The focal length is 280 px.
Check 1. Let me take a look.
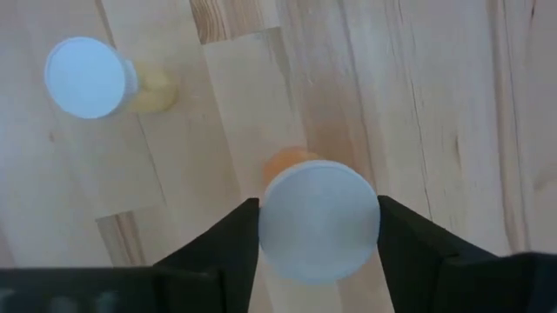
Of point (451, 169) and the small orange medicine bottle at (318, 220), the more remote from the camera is point (451, 169).
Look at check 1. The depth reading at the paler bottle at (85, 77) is 0.091 metres.
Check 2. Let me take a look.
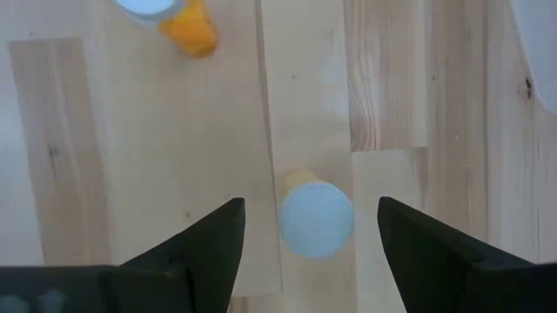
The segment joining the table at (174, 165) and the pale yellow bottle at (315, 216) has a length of 0.096 metres.
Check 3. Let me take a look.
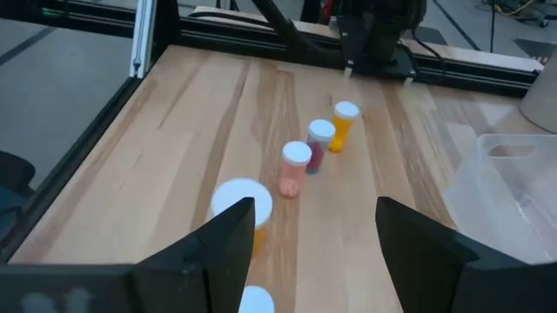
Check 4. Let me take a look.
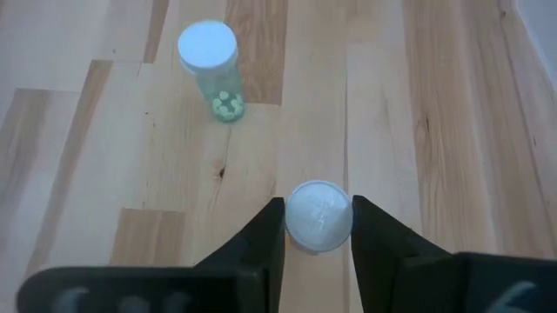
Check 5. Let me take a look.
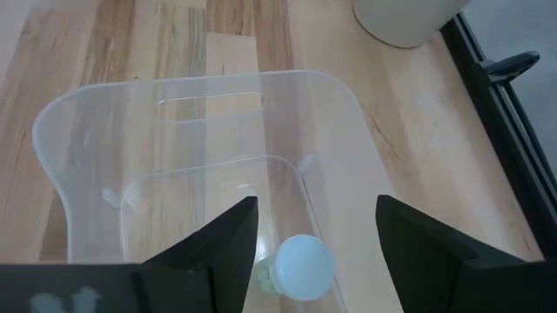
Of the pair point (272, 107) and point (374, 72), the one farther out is point (374, 72).
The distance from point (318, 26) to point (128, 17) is 0.175 metres.
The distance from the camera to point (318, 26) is 0.288 metres.
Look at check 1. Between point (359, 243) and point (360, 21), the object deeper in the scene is point (360, 21).
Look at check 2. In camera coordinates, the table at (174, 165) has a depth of 0.158 metres.
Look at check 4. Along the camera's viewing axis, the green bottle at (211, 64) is 0.124 metres out.
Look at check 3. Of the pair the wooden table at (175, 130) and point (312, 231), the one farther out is the wooden table at (175, 130).
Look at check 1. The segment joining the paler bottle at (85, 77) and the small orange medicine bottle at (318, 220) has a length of 0.091 metres.
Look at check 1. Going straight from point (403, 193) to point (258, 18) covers 0.129 metres.
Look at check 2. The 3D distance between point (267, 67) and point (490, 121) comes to 0.129 metres.
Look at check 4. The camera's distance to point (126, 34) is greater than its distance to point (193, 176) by 0.031 metres.
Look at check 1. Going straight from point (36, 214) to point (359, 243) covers 0.183 metres.
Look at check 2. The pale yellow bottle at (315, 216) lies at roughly 0.095 metres from the camera.
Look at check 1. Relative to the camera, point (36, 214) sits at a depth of 0.165 metres.
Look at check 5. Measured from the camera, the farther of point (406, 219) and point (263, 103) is point (263, 103).
